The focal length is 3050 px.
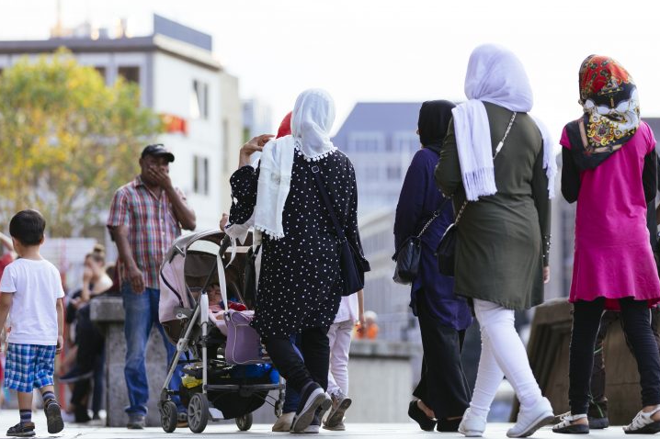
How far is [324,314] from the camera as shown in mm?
17358

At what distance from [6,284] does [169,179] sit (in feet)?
15.7

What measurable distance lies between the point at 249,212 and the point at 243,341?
1030 millimetres

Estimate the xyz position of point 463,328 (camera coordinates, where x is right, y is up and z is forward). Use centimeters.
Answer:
(81, -66, 1844)

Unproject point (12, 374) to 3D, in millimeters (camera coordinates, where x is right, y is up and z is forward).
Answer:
(-1855, -904, 17813)

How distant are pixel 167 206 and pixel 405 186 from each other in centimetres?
516

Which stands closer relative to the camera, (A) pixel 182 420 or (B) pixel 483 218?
(B) pixel 483 218

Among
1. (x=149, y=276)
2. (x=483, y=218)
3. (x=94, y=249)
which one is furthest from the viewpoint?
(x=94, y=249)

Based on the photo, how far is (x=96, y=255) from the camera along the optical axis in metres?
33.0

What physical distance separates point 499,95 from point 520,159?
0.34m

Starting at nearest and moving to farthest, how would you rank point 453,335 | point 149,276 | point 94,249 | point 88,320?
point 453,335 < point 149,276 < point 88,320 < point 94,249

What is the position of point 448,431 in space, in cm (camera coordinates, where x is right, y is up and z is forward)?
(69, -125, 1793)

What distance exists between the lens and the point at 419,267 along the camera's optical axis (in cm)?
1833

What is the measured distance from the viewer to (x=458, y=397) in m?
17.8

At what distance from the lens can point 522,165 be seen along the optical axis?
51.2ft

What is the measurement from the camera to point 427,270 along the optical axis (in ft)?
59.8

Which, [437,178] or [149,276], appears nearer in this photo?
[437,178]

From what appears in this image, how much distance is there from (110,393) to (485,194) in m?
10.7

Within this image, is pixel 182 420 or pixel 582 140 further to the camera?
pixel 182 420

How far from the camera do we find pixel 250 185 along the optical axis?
17.5m

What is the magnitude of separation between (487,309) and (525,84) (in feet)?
3.99

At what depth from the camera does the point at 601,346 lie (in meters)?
19.4

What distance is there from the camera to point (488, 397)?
1579 cm
